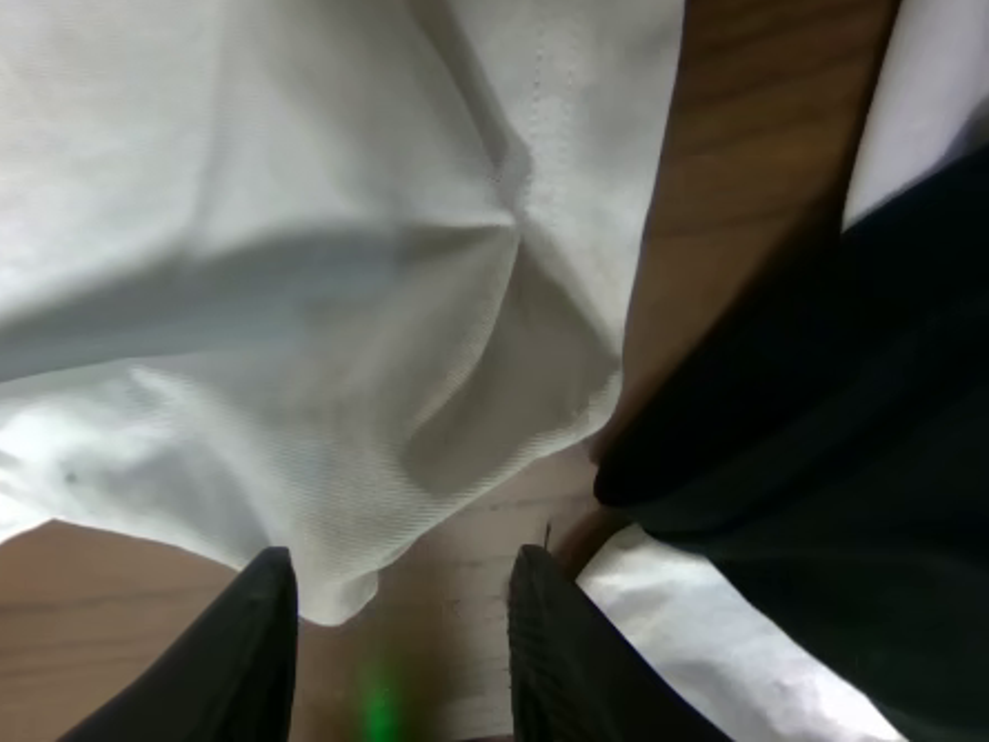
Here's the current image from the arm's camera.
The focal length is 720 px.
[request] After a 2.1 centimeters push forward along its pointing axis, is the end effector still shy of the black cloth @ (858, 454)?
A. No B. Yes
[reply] B
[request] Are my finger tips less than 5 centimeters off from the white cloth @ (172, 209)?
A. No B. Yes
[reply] A
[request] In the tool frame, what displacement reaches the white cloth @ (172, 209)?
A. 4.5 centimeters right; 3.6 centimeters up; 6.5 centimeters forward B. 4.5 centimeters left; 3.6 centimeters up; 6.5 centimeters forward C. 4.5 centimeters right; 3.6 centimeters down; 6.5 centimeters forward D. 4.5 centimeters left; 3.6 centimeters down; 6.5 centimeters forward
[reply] B
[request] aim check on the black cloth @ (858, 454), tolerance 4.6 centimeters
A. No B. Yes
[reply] A
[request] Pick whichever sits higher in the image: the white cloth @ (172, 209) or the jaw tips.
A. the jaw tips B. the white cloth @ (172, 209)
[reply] B
